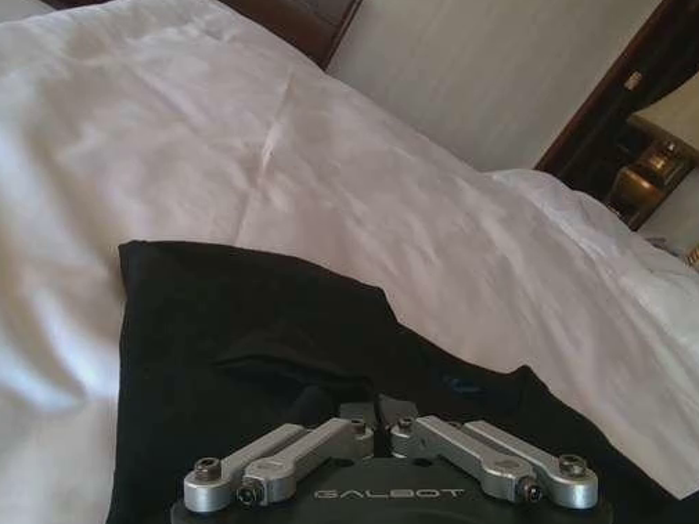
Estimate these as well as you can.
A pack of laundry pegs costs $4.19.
### Give me the range from the camera to the spot at (10, 396). Use centimetres. Use a full sentence.
The spot at (10, 396) has a depth from the camera of 20.1 cm.

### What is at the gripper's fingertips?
Black fabric, like a shirt

### Say the depth of the spot at (92, 264). Use centimetres. Use a full sentence.
The camera is separated from the spot at (92, 264) by 29.4 cm.

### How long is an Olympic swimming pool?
50 metres

### Who's farther from the camera here, the black T-shirt at (244, 320) or the spot at (10, 400)? Use a full sentence.
Seen from the camera, of the black T-shirt at (244, 320) and the spot at (10, 400) the further one is the black T-shirt at (244, 320).

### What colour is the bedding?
The bedding is white.

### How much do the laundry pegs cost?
The pack of laundry pegs costs $4.19.

### Who's farther from the camera here, the spot at (461, 8) or the spot at (407, 163)? Use a full sentence.
Between the spot at (461, 8) and the spot at (407, 163), the greater distance from the camera belongs to the spot at (461, 8).

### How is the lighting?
Rather dim, indoor light

